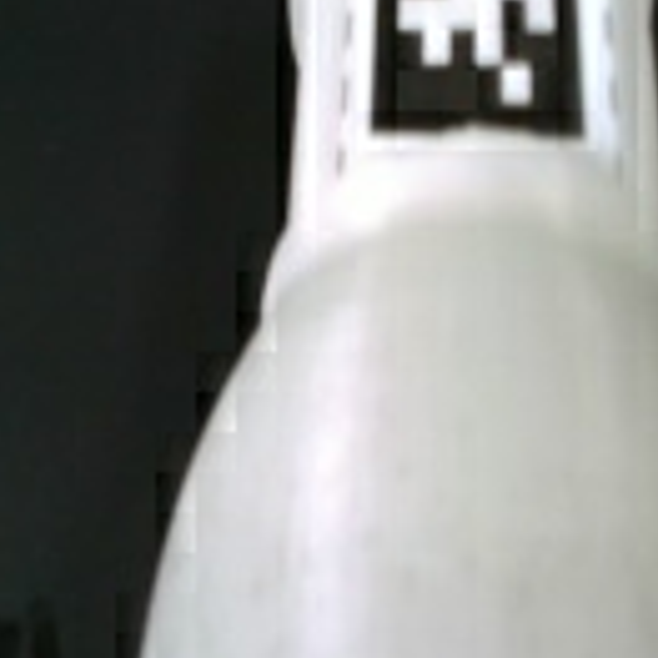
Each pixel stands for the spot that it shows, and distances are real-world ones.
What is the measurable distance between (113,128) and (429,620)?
88 mm

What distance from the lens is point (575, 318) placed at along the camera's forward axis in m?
0.058

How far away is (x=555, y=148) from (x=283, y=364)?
2.7 centimetres

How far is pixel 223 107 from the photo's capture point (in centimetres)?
12.3

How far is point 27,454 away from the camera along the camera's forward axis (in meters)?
0.111

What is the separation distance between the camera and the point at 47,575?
10.8 cm

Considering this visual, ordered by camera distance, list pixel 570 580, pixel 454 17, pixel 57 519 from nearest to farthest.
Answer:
pixel 570 580 → pixel 454 17 → pixel 57 519

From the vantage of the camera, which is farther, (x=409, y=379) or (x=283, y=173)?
(x=283, y=173)

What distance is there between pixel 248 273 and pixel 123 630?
0.032m

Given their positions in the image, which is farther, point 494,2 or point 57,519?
point 57,519

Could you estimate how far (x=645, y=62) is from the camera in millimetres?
77

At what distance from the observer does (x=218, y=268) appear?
0.385ft

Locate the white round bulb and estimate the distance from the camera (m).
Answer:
[474, 464], 0.052 m

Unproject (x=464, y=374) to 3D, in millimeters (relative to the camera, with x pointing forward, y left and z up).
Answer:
(55, -9, -2)

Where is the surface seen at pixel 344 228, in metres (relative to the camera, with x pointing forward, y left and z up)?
(0.070, -0.001, 0.005)

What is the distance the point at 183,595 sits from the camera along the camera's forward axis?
0.196 feet

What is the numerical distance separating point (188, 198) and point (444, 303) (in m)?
0.069

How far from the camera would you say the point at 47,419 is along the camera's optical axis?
0.112 metres
